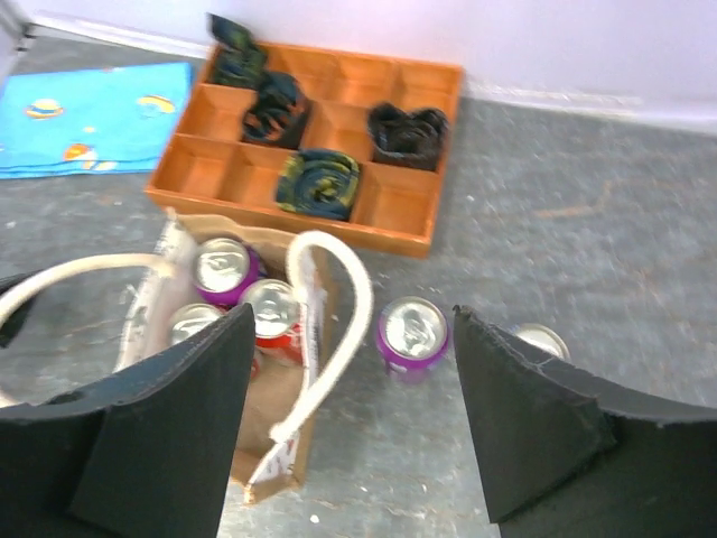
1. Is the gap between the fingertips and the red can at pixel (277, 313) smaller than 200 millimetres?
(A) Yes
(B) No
B
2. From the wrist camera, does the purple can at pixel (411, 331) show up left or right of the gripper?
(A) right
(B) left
A
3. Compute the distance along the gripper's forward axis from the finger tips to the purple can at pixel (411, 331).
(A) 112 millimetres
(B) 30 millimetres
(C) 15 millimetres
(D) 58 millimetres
A
